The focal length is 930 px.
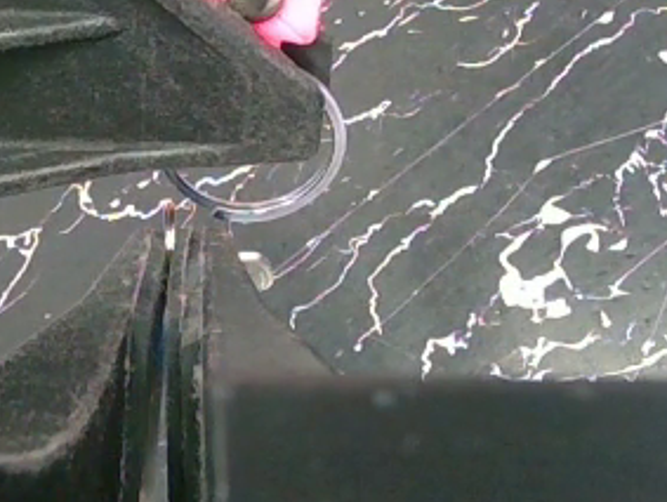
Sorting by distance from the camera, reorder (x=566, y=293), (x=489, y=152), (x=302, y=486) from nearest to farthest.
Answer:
(x=302, y=486) → (x=566, y=293) → (x=489, y=152)

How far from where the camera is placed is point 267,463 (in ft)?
0.109

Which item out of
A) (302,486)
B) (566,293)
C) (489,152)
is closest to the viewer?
(302,486)

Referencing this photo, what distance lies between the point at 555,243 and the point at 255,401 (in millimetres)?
314

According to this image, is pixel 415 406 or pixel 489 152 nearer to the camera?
pixel 415 406

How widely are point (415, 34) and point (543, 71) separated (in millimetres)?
54

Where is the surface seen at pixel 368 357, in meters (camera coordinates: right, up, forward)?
(0.012, -0.037, 0.342)

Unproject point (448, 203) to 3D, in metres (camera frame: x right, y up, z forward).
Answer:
(0.042, 0.018, 0.352)

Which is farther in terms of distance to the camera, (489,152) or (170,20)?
(489,152)

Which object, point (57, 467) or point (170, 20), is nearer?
point (57, 467)

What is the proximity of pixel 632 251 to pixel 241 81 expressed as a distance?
23.6 centimetres

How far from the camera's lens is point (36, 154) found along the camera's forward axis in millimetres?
127

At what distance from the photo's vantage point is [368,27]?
38.6cm

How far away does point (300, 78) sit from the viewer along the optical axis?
129 millimetres

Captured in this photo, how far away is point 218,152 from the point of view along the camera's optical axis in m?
0.132

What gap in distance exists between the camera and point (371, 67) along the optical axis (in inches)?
14.94

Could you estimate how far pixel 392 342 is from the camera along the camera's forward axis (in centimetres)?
34.1

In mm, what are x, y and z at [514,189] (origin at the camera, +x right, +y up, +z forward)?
(65, 23, 348)

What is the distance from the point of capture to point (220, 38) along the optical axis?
0.120 metres

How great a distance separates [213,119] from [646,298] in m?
0.233

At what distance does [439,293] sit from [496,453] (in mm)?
310

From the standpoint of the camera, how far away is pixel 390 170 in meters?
0.363

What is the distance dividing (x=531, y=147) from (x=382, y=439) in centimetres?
32.8
